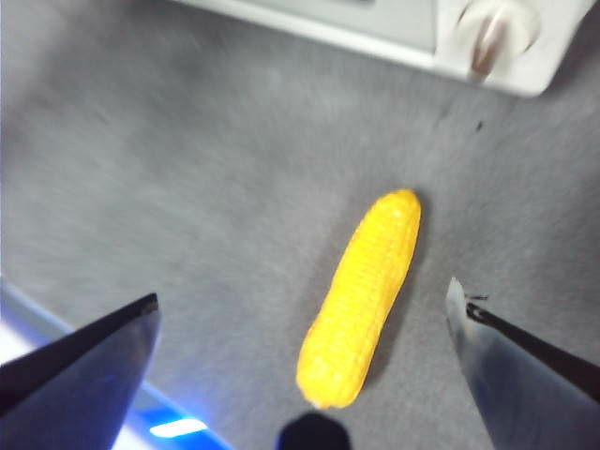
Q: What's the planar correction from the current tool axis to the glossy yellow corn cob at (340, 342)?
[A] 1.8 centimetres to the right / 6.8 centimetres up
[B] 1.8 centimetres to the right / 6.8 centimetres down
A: [B]
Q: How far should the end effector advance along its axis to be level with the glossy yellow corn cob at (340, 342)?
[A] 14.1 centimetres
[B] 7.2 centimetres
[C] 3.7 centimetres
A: [B]
